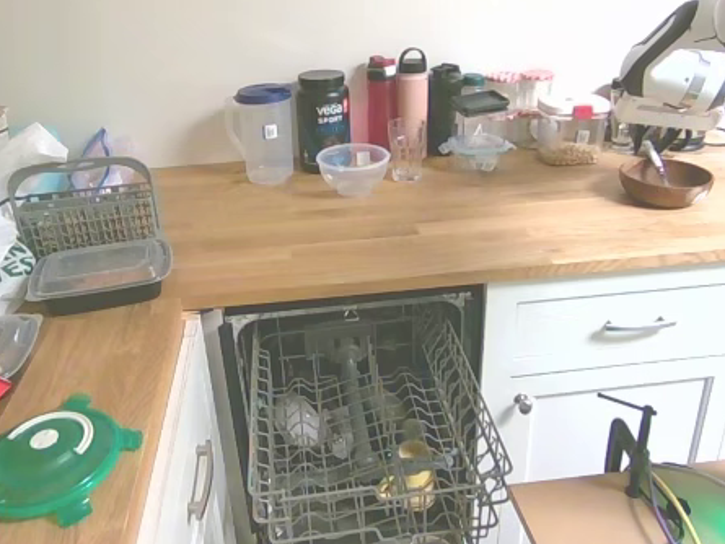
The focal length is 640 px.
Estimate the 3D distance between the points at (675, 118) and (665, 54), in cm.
30.8
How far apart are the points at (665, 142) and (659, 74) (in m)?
0.30
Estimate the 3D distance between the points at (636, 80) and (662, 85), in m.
0.04
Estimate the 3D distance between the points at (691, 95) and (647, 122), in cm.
20.7
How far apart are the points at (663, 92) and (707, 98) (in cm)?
6.9
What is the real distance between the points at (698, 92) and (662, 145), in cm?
28.3
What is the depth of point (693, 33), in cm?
96.1
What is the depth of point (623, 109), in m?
1.30
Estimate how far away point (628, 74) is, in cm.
113.3
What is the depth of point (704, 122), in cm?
128.6
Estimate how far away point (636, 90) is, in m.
1.14
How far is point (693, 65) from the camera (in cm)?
110.1
